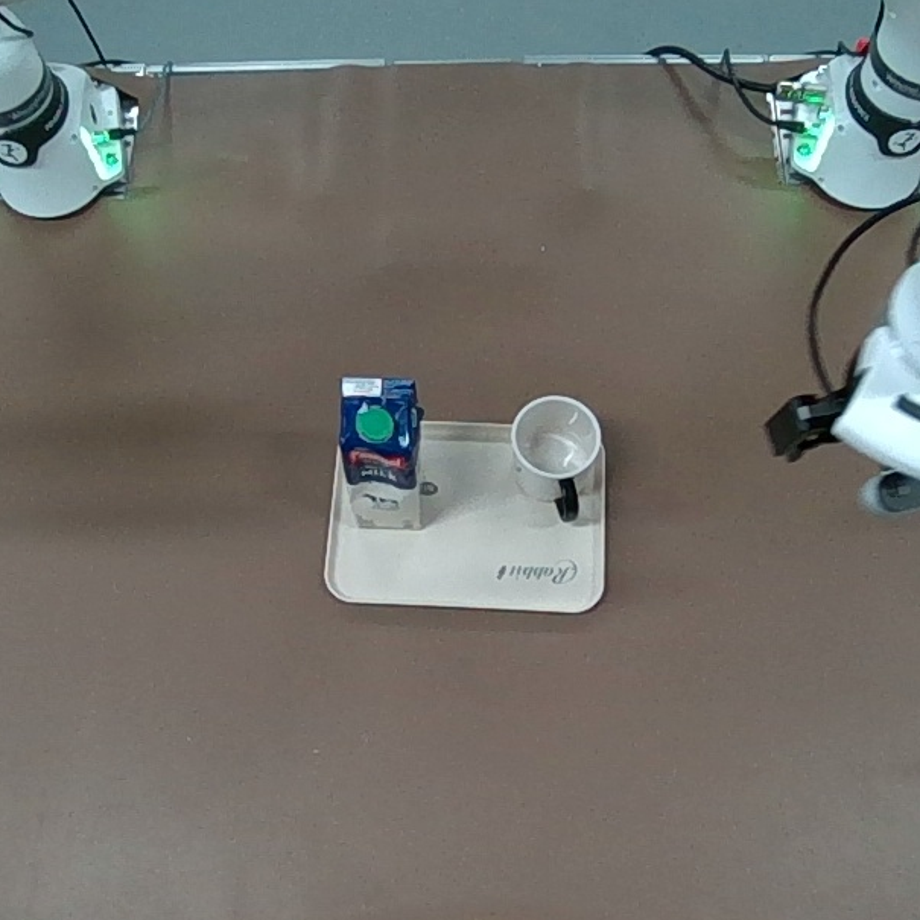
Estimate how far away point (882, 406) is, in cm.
58.8
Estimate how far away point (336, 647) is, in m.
1.083
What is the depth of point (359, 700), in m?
1.062
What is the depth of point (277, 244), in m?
1.265
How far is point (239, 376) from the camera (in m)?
1.203
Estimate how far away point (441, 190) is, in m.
1.279
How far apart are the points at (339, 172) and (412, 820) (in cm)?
80.4
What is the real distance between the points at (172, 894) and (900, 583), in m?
0.831
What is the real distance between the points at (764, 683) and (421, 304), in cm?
59.4
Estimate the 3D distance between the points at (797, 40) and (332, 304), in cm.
174.9
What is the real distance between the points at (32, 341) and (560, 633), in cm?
73.1
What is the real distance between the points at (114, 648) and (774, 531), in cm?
73.9
